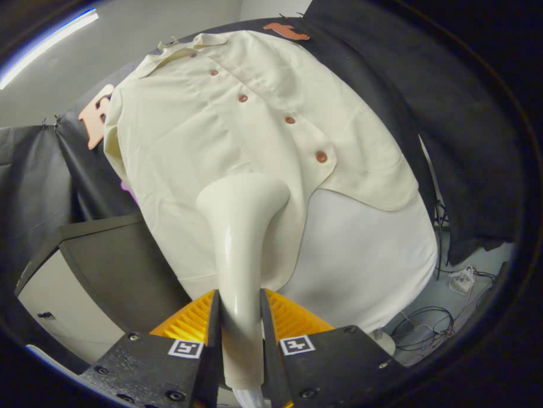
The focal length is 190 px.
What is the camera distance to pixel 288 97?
252mm

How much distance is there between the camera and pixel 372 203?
23.0 centimetres

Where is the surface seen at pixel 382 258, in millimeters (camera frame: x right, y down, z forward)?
(156, 81, 224)

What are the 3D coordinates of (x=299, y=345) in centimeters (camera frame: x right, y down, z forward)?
(1.5, 6.9, 6.1)

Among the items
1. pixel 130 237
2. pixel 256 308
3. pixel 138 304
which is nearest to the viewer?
pixel 256 308

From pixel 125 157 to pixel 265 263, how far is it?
28.0cm

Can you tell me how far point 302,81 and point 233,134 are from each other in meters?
0.166

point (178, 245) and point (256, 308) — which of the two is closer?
point (256, 308)

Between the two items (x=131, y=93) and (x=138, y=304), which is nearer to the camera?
(x=138, y=304)

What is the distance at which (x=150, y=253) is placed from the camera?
0.215 m

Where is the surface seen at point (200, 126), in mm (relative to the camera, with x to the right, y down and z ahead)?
(-97, -128, 242)

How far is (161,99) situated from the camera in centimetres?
24.3

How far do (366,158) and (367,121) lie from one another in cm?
6.9

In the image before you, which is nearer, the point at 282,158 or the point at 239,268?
the point at 239,268

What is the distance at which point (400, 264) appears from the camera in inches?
8.74

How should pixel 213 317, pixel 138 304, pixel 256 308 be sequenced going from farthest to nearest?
pixel 138 304
pixel 256 308
pixel 213 317

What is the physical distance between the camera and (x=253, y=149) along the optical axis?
240mm

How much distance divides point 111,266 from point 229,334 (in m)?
0.147

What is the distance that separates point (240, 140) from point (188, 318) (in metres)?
0.234

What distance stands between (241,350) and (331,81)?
16.03 inches

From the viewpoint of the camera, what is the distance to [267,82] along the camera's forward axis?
0.252 metres

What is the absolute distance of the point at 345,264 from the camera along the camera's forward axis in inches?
8.89

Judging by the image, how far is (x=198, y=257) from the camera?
226 mm
